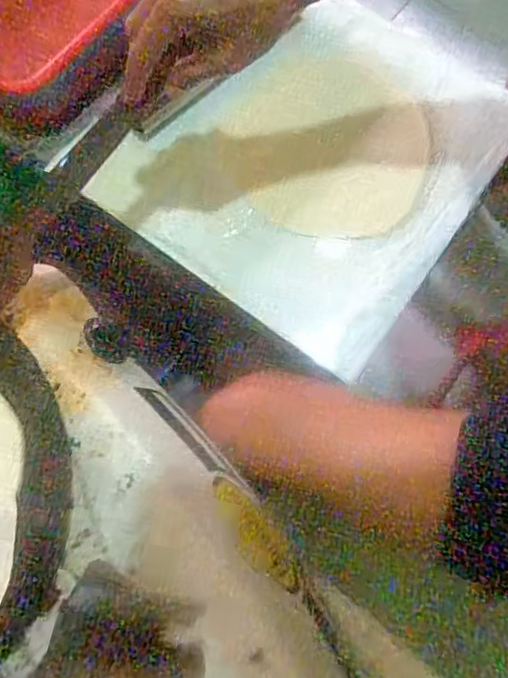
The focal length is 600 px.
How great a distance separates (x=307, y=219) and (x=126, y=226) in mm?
193

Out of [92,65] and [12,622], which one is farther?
[92,65]

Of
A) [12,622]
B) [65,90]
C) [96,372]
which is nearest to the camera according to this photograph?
[12,622]

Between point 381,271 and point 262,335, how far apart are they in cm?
14.6

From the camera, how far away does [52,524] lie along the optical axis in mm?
491

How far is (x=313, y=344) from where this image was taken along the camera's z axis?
0.61 meters

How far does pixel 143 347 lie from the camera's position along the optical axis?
58.8 cm

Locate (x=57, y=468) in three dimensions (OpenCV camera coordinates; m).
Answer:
(-0.157, 0.102, 0.495)

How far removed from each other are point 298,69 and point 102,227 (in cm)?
28.1

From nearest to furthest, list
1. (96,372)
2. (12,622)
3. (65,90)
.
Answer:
(12,622) → (96,372) → (65,90)

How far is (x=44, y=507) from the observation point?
49.0 centimetres

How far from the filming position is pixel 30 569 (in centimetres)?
48.0

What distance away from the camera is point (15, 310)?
20.97 inches

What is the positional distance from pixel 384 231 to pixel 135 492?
1.187 ft

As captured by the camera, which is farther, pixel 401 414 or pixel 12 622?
pixel 401 414

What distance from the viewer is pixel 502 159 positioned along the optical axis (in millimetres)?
643

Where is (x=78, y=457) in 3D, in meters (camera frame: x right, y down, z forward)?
(-0.143, 0.095, 0.503)

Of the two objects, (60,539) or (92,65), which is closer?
(60,539)

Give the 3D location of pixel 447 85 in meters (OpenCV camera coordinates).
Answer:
(0.225, -0.296, 0.661)

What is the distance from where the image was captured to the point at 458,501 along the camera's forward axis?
57.7 cm

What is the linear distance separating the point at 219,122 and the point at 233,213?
0.11 metres

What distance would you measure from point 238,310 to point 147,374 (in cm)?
11.1

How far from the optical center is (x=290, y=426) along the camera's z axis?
23.39 inches
